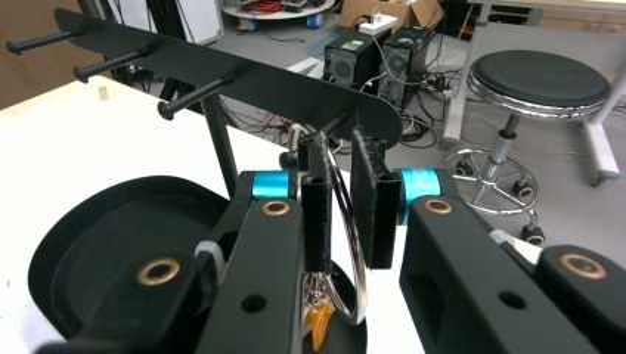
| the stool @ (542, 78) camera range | 77.3 centimetres |
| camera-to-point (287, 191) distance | 9.1 centimetres |
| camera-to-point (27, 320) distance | 25.6 centimetres |
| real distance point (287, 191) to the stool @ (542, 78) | 92.0 centimetres |
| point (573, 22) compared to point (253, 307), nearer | Point (253, 307) |
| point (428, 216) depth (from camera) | 7.2 centimetres |
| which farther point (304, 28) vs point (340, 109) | Point (304, 28) |
